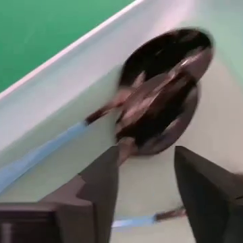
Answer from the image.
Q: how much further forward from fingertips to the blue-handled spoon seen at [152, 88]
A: It's 0.025 meters.
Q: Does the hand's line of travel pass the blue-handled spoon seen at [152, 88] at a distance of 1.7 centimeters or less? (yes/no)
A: No.
